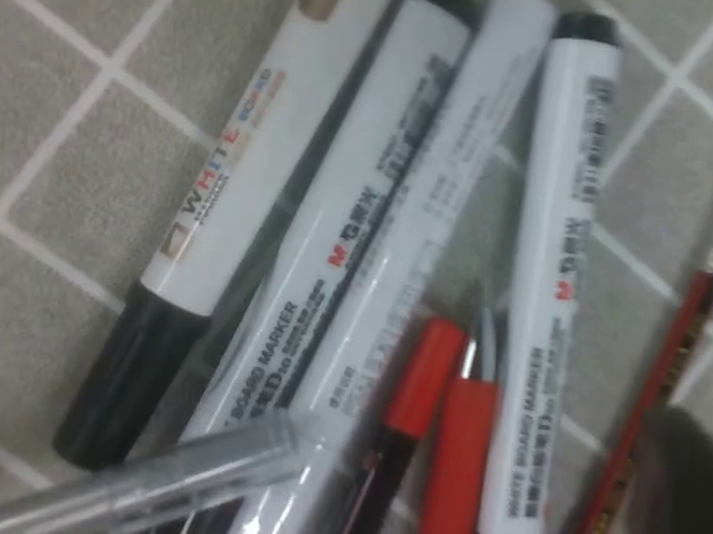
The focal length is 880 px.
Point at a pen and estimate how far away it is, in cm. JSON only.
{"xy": [468, 410], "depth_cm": 19.7}
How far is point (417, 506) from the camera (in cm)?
21.1
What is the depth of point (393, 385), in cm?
20.3
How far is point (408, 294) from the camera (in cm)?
19.2
